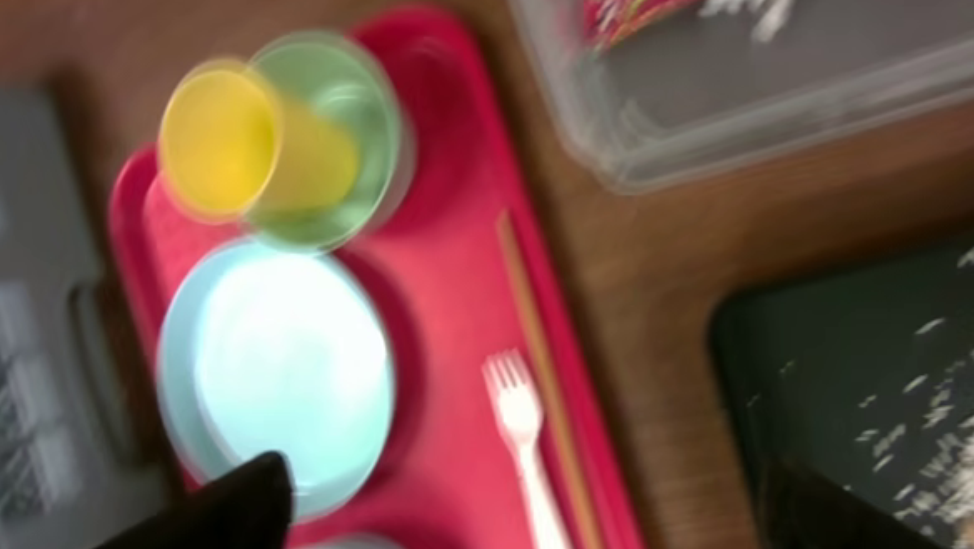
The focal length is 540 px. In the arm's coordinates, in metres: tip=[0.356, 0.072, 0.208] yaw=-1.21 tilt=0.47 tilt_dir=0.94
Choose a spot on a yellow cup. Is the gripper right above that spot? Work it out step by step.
Yellow cup: at (254, 156)
Going straight down, the gripper lands at: (631, 329)
Error right in the picture ≈ -0.212 m
Error up in the picture ≈ 0.097 m
Picture right, in the arm's axes = (cos(yaw), sin(yaw)) = (cos(-1.21), sin(-1.21)) = (0.353, -0.936)
Picture up, in the arm's axes = (-sin(yaw), cos(yaw)) = (0.936, 0.353)
Move = error right × picture right + error up × picture up = -0.212 × (0.353, -0.936) + 0.097 × (0.936, 0.353) = (0.016, 0.233) m
Target = tip + move = (0.356, 0.072) + (0.016, 0.233) = (0.372, 0.305) m
Length of the move = √(0.016² + 0.233²) = 0.234 m
Lined up (within 0.02 m)? 0.234 ≥ 0.02, so no
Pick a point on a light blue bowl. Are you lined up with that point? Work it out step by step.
Light blue bowl: at (276, 376)
Going straight down, the gripper lands at: (631, 329)
Error right in the picture ≈ -0.238 m
Error up in the picture ≈ -0.042 m
Picture right, in the arm's axes = (cos(yaw), sin(yaw)) = (cos(-1.21), sin(-1.21)) = (0.353, -0.936)
Picture up, in the arm's axes = (-sin(yaw), cos(yaw)) = (0.936, 0.353)
Move = error right × picture right + error up × picture up = -0.238 × (0.353, -0.936) + (-0.042) × (0.936, 0.353) = (-0.123, 0.208) m
Target = tip + move = (0.356, 0.072) + (-0.123, 0.208) = (0.233, 0.280) m
Length of the move = √((-0.123)² + 0.208²) = 0.242 m
Lined up (within 0.02 m)? 0.242 ≥ 0.02, so no
